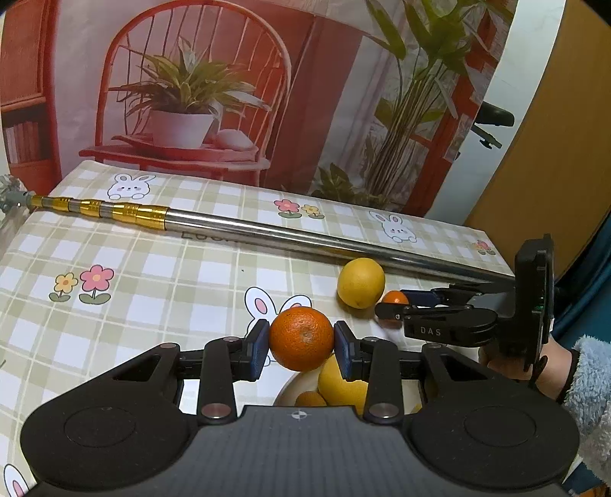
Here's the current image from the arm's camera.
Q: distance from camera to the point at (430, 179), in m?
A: 0.724
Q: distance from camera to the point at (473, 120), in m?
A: 0.610
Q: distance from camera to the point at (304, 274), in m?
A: 0.349
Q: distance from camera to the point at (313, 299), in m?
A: 0.323
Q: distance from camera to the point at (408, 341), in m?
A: 0.312
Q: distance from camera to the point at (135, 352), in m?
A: 0.217
